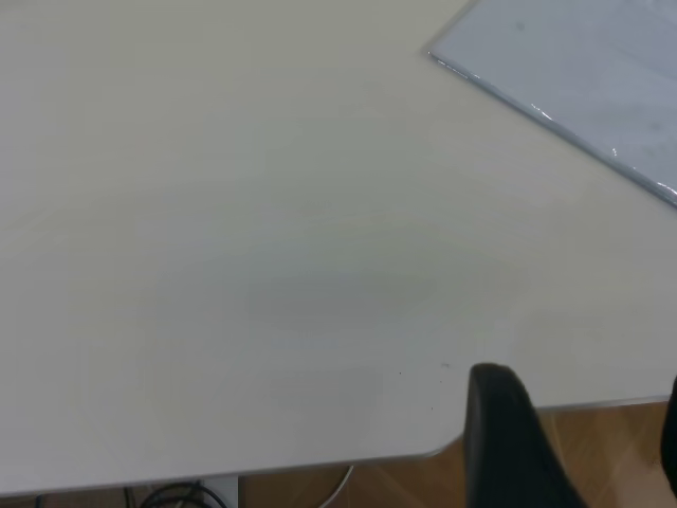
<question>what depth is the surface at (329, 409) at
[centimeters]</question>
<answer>46.2 cm</answer>
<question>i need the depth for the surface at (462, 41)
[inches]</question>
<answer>23.8 in</answer>
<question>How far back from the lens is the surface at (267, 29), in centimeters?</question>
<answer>61.0 cm</answer>
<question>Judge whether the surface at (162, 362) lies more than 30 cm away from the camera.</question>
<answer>Yes</answer>
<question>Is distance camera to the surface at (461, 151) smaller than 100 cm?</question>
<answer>Yes</answer>
